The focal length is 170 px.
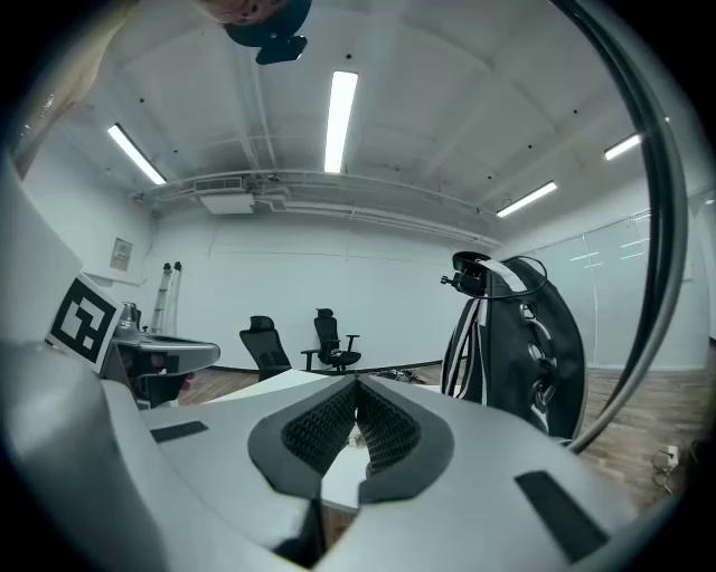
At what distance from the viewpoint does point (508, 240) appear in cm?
326.5

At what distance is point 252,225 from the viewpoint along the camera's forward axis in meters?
2.635

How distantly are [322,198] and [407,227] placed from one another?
5.351 feet

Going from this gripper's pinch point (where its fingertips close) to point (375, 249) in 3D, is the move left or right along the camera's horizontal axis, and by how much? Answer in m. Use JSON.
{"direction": "right", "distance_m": 0.309}

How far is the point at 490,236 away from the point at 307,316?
185.61 inches

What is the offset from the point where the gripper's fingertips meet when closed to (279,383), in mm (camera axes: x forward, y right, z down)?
(574, -362, 375)

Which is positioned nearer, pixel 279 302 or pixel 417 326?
pixel 279 302

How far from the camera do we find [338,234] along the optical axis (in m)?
2.975

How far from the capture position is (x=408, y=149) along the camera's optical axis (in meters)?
2.271

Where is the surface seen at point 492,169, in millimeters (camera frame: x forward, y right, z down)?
(2327, 2588, -2368)

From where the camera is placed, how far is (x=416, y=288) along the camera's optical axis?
319.2 centimetres

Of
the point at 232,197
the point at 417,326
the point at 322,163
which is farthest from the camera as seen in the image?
the point at 417,326

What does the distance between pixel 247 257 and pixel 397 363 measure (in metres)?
3.273

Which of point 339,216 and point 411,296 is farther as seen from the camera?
point 411,296

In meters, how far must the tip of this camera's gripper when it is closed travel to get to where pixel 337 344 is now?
2.612

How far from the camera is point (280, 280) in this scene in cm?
265.1

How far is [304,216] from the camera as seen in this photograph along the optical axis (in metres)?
2.871

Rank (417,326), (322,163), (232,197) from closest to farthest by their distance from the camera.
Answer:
(232,197)
(322,163)
(417,326)

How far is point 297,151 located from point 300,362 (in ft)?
11.324

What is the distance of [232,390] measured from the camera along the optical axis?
175.1 centimetres

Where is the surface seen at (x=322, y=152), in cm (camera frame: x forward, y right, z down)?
(223.4, -58.5, -223.5)

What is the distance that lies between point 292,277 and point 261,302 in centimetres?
66.1

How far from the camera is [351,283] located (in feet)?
9.580

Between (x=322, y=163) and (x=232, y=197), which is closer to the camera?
(x=232, y=197)

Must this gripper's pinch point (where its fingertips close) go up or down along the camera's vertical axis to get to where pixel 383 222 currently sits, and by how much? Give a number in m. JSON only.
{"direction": "up", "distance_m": 1.272}

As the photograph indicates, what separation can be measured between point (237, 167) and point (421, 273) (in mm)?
3981

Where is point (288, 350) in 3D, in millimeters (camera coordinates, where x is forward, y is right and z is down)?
(2557, -1160, 967)
